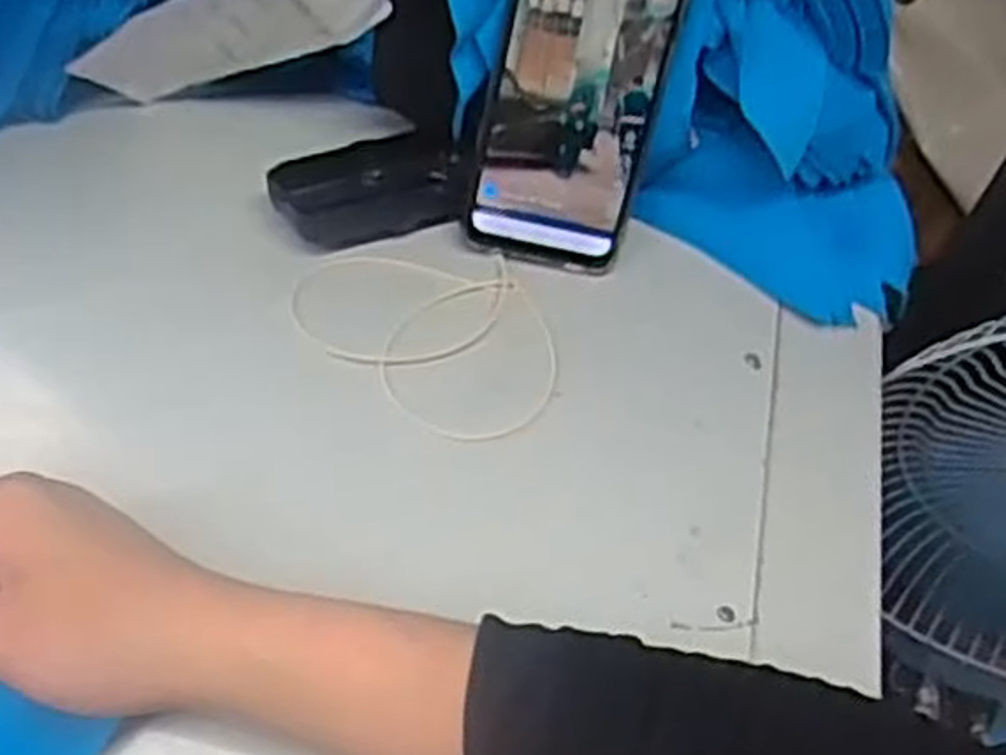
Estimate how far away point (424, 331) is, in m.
0.53
